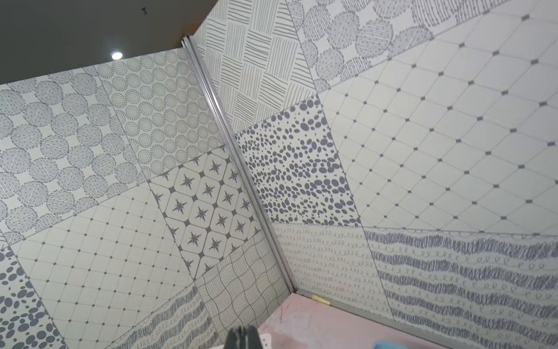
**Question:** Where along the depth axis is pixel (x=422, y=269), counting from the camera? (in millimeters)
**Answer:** Around 656 mm

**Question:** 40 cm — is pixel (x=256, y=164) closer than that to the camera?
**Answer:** No

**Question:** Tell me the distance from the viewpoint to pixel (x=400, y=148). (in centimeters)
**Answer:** Around 58.8 cm

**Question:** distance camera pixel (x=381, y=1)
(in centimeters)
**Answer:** Around 51.2 cm

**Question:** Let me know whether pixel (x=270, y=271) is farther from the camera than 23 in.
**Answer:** Yes

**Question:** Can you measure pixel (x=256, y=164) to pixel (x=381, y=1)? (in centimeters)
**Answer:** Around 54.9 cm

